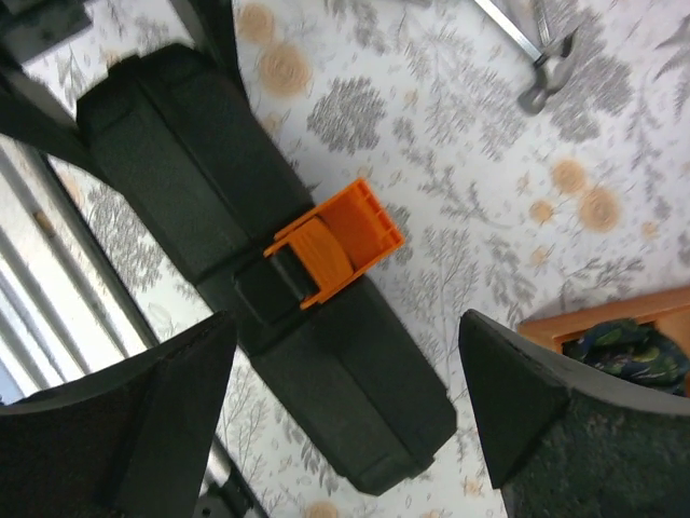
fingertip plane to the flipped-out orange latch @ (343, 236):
2.0 inches
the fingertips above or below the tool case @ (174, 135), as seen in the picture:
Below
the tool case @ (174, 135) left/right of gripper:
Left
